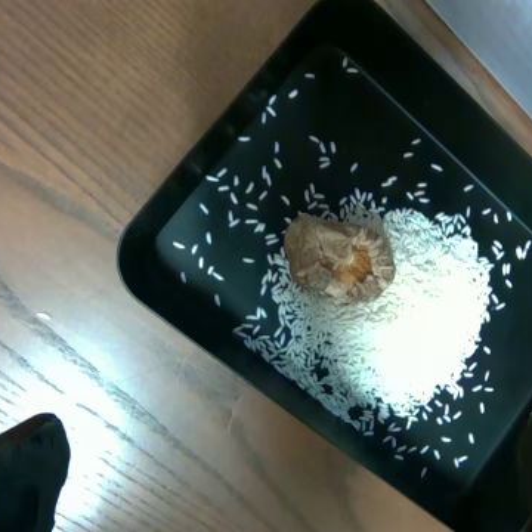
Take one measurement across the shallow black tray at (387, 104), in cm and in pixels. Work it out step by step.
Actual size ≈ 19.5 cm
Edges: (294, 414), (507, 136)
Size in pixels = √((507 - 294)² + (414 - 136)²) = 350 px
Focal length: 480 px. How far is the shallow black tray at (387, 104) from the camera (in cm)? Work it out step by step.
Distance = focal length × actual size / size in pixels = 480 × 19.5 / 350 = 26.7 cm
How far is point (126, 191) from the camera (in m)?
0.254
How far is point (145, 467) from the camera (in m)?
0.262
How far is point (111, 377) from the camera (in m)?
0.256
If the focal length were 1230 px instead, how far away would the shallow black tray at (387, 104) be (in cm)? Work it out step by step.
Distance = focal length × actual size / size in pixels = 1230 × 19.5 / 350 = 68.5 cm
